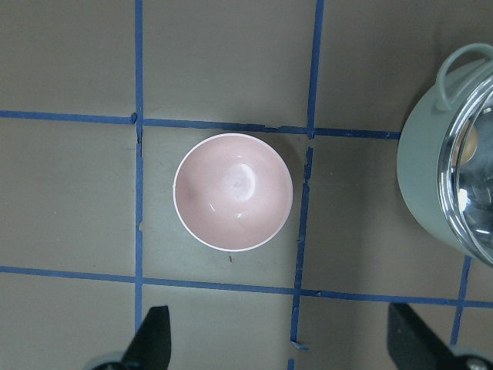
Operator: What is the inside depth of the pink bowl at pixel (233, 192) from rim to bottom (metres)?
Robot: 0.062
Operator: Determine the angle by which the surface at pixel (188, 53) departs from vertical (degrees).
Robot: 90
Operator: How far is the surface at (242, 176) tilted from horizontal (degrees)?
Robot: 1
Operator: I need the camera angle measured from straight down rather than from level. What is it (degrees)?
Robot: 10
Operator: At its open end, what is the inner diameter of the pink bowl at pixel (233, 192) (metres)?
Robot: 0.140
